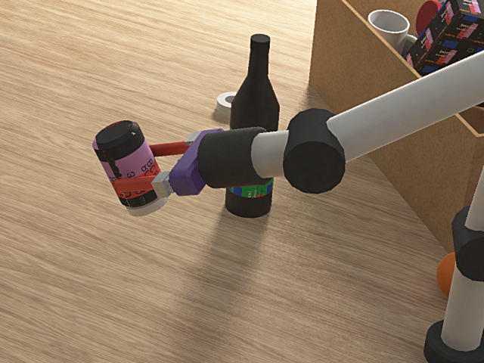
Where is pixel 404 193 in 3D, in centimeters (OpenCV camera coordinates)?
(27.2, 2.0, 189.4)

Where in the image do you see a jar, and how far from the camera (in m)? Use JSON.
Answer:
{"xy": [128, 162], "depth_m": 1.411}

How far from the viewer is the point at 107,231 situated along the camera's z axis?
69.82 inches

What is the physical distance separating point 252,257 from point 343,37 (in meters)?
0.515

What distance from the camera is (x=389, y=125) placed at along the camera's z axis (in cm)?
128.1

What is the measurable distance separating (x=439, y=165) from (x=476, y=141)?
0.408ft

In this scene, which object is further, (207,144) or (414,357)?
(414,357)

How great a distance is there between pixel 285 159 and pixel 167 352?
405 millimetres

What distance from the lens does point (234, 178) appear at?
4.384ft

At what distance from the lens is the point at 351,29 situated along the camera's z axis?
6.601 ft

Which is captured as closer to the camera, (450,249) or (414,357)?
(414,357)

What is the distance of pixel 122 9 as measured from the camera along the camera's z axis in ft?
8.113

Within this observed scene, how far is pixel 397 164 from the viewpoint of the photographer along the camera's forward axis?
190.7 cm

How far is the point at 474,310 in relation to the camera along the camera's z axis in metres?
1.490

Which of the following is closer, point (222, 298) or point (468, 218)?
point (468, 218)

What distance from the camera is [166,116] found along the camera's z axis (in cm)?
208.7

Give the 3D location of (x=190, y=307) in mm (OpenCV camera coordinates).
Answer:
(-74, 180, 1627)

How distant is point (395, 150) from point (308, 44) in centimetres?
54.4
